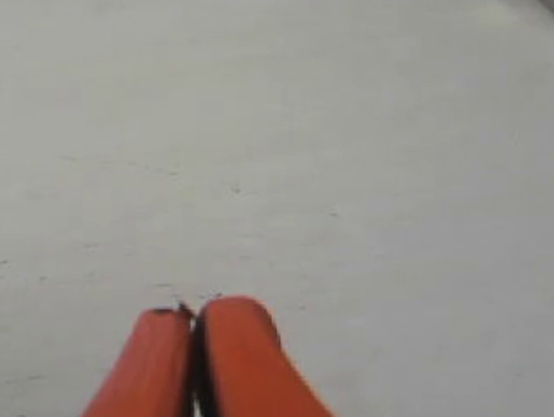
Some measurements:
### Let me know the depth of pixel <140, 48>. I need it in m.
About 0.512 m.

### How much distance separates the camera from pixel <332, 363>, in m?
About 0.328 m.

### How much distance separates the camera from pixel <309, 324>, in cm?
About 34.4 cm.

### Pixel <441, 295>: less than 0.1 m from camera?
No.

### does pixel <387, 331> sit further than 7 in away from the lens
Yes.

